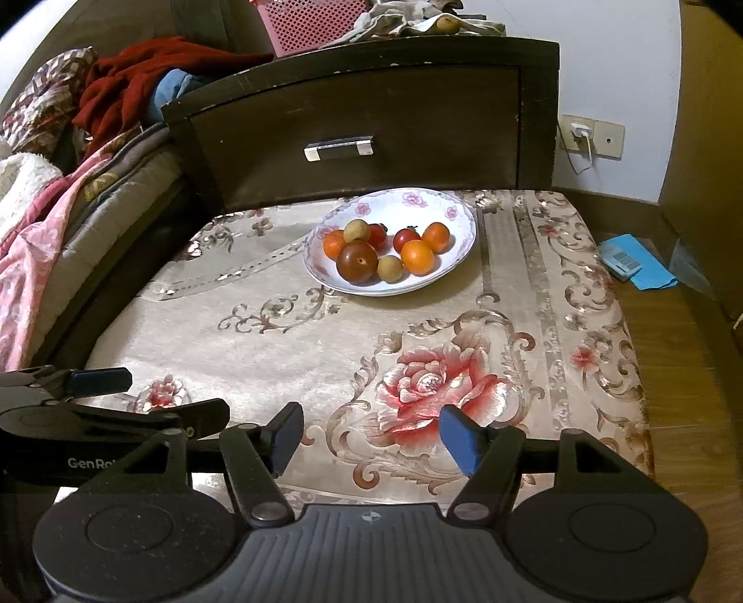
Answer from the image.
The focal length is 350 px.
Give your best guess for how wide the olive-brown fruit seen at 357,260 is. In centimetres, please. Roughly 4.2 cm.
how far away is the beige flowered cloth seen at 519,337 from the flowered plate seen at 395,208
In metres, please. Roughly 0.226 m.
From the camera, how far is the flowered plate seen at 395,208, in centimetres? Roughly 40.6 cm.
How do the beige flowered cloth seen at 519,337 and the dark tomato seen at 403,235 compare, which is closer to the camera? The beige flowered cloth.
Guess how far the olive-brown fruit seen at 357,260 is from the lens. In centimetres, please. Roughly 32.1 cm.
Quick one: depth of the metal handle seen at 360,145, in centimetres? Roughly 38.6 cm.
